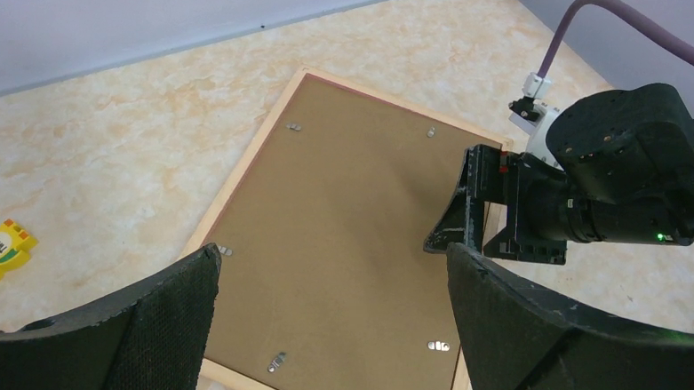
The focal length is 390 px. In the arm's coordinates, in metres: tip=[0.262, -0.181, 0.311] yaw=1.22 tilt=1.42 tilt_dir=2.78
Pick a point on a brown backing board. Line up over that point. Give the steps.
Brown backing board: at (334, 297)
Going straight down, the gripper lands at: (306, 368)
Offset right in the picture: about 0.029 m
Offset up in the picture: about 0.075 m
Picture right, in the arm's axes = (cos(yaw), sin(yaw)) = (cos(1.22), sin(1.22)) = (0.344, 0.939)
Picture up, in the arm's axes = (-sin(yaw), cos(yaw)) = (-0.939, 0.344)
Move = offset right * picture right + offset up * picture up = 0.029 * (0.344, 0.939) + 0.075 * (-0.939, 0.344) = (-0.060, 0.053) m
Target = tip + move = (0.262, -0.181) + (-0.060, 0.053) = (0.202, -0.128) m
Length of the move = sqrt((-0.060)^2 + 0.053^2) = 0.080 m
Lined up before the move (within 0.02 m)? 0.080 >= 0.02, so no
